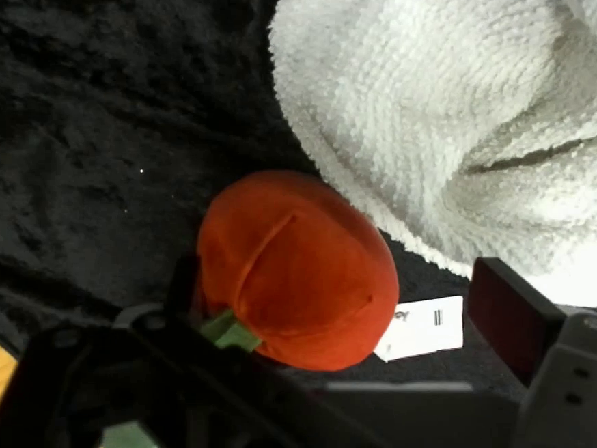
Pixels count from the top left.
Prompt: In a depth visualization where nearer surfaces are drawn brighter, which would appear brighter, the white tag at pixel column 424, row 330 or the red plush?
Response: the red plush

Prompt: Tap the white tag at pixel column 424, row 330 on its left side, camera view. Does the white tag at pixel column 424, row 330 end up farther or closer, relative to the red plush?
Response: farther

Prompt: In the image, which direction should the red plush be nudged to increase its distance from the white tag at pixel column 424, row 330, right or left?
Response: left

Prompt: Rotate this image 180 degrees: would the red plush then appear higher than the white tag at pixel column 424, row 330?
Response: no

